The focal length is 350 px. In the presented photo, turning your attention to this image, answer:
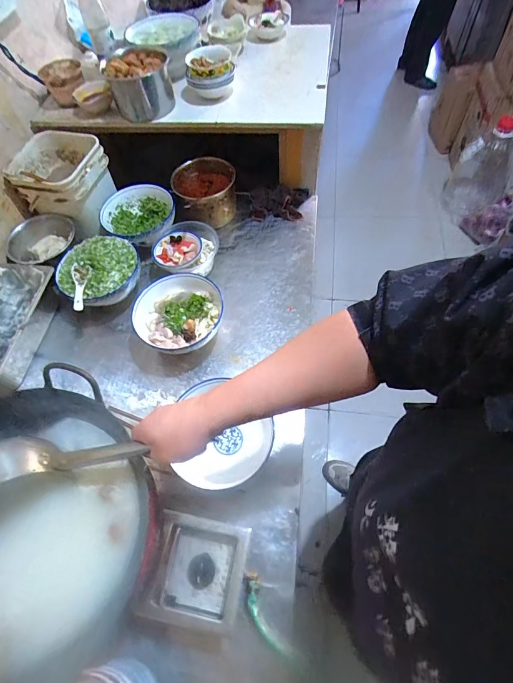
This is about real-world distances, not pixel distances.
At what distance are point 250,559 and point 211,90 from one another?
1.095 meters

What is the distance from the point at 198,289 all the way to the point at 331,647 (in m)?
0.848

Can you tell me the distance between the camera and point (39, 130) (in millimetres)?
980

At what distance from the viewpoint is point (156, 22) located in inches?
38.95

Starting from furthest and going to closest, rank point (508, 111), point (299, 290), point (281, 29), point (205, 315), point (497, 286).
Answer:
1. point (508, 111)
2. point (281, 29)
3. point (299, 290)
4. point (205, 315)
5. point (497, 286)

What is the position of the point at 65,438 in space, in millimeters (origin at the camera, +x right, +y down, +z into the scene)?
(-316, 160, 574)

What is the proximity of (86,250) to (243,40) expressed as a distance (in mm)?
788

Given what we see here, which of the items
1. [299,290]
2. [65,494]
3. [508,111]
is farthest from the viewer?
[508,111]

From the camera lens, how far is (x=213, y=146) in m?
1.027

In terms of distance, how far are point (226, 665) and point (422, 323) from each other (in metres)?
0.597

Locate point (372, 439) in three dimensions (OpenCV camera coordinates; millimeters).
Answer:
(514, 432, 1535)

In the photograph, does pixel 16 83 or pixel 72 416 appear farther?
pixel 16 83

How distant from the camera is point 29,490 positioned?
0.508 metres

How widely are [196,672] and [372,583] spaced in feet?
1.308

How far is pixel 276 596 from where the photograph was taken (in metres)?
0.577

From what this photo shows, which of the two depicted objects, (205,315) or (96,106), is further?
(96,106)

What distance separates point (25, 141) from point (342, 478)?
58.45 inches

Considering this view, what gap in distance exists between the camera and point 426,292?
331 millimetres

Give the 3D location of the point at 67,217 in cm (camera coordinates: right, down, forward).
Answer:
(-51.2, -33.6, 94.1)

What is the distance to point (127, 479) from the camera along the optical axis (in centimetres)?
51.7

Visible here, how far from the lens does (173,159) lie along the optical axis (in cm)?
110.5

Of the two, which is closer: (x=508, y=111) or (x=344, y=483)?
(x=344, y=483)

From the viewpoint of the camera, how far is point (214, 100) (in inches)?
37.58
